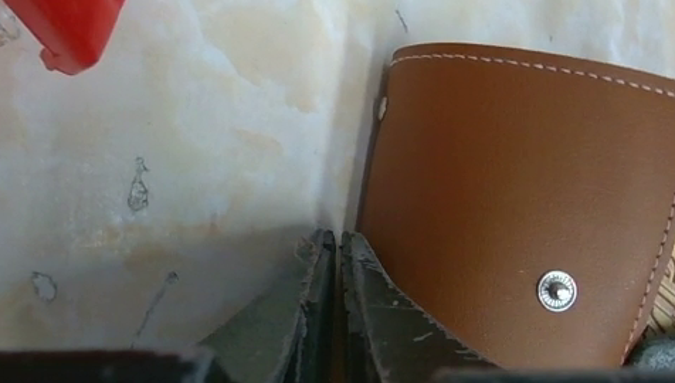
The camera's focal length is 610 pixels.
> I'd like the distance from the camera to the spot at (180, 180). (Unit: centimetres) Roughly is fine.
Approx. 13 cm
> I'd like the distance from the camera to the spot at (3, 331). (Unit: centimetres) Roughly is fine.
Approx. 11 cm
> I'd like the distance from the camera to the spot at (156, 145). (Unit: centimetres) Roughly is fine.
Approx. 12 cm
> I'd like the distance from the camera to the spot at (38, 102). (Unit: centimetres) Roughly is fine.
Approx. 11 cm
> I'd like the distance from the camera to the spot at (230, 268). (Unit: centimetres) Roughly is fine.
Approx. 14 cm
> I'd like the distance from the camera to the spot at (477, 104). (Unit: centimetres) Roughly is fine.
Approx. 14 cm
